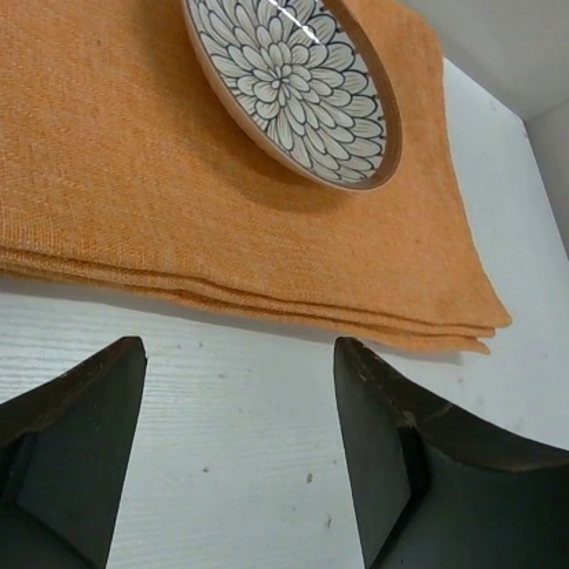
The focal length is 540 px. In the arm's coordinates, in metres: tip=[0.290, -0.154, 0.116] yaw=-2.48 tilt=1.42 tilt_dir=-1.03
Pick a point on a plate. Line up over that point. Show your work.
Plate: pixel (289, 62)
Where the gripper would land: (84, 427)
Error right in the picture: about 0.102 m
Error up in the picture: about 0.284 m
Picture right, in the arm's axes = (cos(yaw), sin(yaw)) = (cos(-2.48), sin(-2.48)) = (-0.789, -0.614)
Picture up, in the arm's axes = (-sin(yaw), cos(yaw)) = (0.614, -0.789)
Move = error right * picture right + error up * picture up = 0.102 * (-0.789, -0.614) + 0.284 * (0.614, -0.789) = (0.094, -0.287) m
Target = tip + move = (0.290, -0.154) + (0.094, -0.287) = (0.384, -0.441) m
Distance to move = sqrt(0.094^2 + (-0.287)^2) = 0.302 m
Lined up before the move (within 0.02 m)? 0.302 >= 0.02, so no
